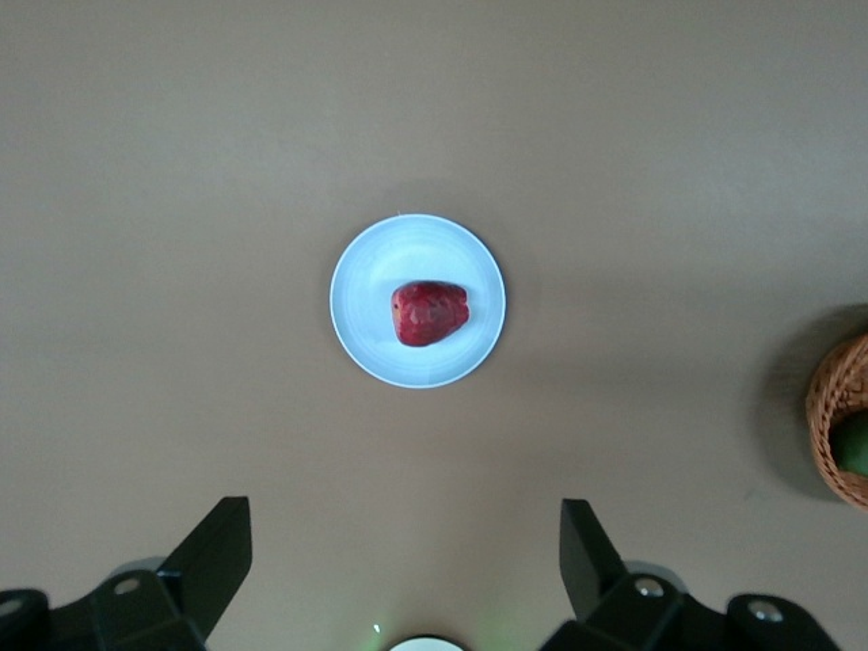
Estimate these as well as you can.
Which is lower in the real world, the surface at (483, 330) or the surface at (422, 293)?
The surface at (483, 330) is lower.
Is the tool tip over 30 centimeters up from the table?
Yes
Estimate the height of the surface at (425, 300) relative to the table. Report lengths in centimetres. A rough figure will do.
It's 7 centimeters up.
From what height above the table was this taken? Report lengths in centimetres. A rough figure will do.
It's 61 centimeters up.
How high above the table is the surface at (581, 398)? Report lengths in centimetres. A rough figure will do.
Its height is 0 centimeters.
